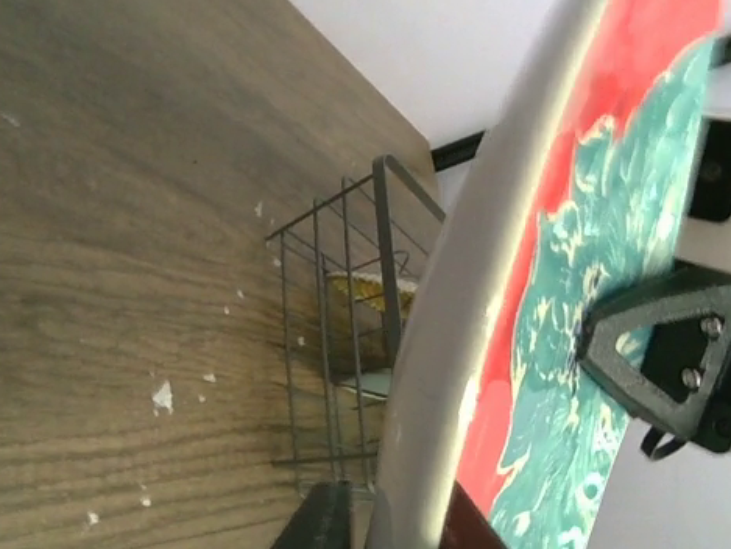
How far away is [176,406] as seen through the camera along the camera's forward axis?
358 mm

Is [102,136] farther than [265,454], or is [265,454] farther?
[265,454]

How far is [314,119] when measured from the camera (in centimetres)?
64.3

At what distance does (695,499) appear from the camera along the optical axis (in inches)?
30.34

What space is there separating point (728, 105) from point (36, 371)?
931 millimetres

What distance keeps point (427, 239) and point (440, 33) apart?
270 mm

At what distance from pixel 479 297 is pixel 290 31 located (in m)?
0.646

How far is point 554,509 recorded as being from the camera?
0.675 ft

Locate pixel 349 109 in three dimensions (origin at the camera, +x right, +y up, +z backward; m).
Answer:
(-0.019, 0.198, -0.743)

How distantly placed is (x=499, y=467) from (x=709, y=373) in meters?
0.121

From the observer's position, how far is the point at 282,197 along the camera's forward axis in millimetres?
538

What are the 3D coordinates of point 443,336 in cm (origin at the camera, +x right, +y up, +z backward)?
(0.9, -0.7, -7.2)

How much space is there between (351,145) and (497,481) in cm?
59.5

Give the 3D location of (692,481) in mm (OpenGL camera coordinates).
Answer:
(430, -271, -777)

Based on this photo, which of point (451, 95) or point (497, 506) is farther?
point (451, 95)

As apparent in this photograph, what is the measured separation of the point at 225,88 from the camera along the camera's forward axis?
1.665 ft

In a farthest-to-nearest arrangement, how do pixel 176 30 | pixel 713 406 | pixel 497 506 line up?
pixel 176 30
pixel 713 406
pixel 497 506

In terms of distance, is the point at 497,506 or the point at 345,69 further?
the point at 345,69

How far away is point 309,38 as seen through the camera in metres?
0.699

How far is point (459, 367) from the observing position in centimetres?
7.1

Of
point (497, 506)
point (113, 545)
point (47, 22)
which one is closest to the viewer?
point (497, 506)

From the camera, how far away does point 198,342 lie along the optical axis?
39.1cm

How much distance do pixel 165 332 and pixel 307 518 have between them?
313 mm
